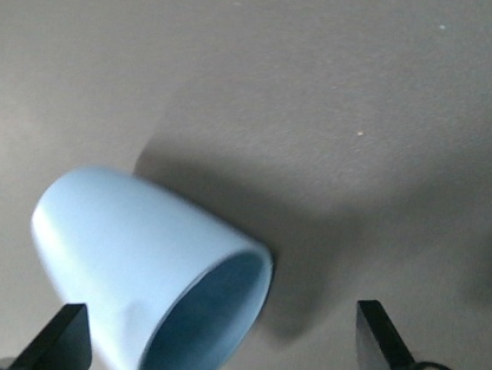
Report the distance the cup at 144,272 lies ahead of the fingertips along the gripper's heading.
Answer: Approximately 1.6 cm
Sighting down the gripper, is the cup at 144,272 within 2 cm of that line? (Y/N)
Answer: N
